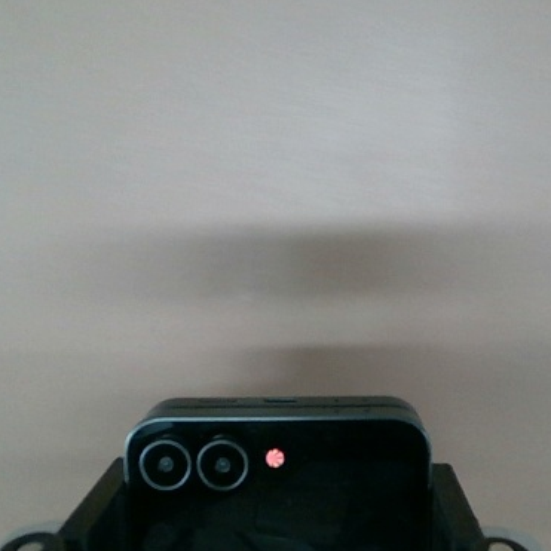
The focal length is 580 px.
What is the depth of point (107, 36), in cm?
23.6
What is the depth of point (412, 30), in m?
0.23
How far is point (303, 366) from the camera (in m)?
0.25
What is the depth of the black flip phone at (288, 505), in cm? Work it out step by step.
Actual size ≈ 6.9 cm
Opposite edges: (128, 505), (428, 505)
Apparent size = 428 − 128 = 300 px
Depth = focal length × actual size ÷ apparent size = 580 × 6.9 ÷ 300 = 13.3 cm
